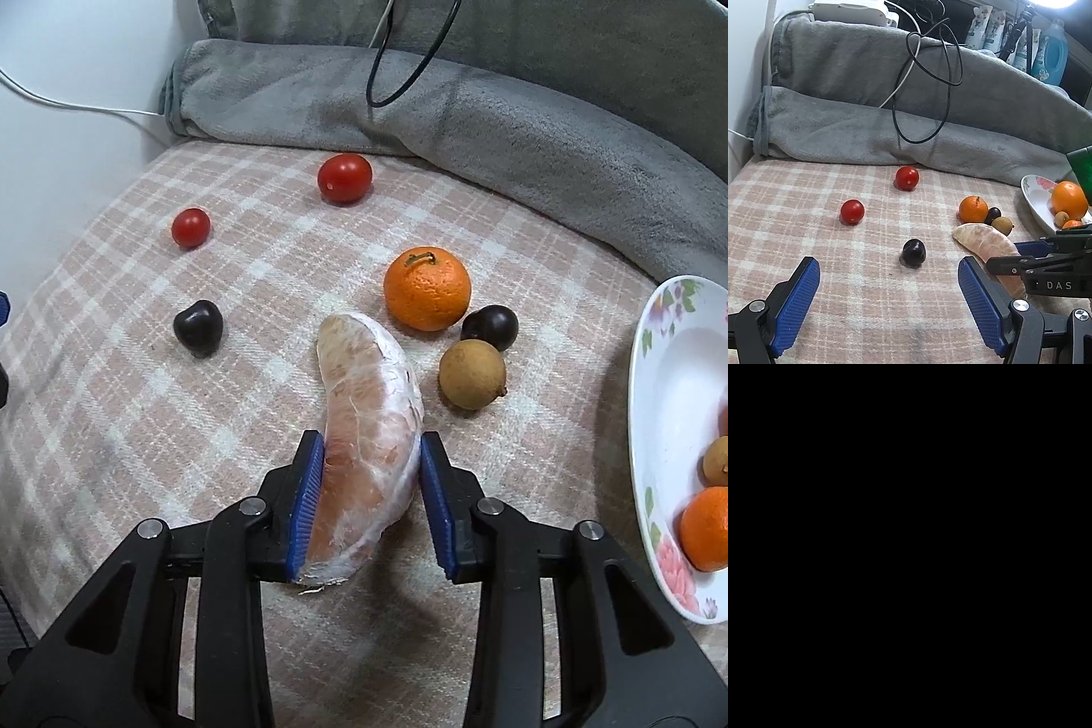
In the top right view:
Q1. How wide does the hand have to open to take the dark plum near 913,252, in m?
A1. 0.023 m

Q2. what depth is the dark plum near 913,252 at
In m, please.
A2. 0.207 m

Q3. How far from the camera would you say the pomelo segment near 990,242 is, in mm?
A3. 226 mm

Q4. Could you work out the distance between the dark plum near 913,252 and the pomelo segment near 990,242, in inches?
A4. 3.5 in

